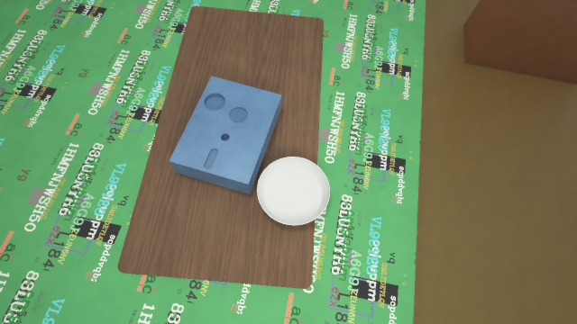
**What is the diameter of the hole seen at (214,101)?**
1.5in.

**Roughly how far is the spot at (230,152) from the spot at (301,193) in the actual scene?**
5.4in.

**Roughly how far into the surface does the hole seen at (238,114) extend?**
0.2in.

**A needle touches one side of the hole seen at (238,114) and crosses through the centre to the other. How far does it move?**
1.3in.

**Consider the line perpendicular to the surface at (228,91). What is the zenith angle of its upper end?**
0°.

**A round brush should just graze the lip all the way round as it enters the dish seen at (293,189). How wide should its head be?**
4.6in.

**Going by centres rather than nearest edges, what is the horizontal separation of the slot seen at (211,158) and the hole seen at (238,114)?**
3.7in.

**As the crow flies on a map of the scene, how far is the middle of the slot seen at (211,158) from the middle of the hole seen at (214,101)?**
4.4in.

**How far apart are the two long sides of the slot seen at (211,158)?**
0.6in.

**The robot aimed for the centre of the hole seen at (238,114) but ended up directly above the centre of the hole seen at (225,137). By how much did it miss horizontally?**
1.9in.

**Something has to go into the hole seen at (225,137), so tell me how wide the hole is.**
0.6in.

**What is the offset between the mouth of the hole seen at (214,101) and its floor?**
0.4in.

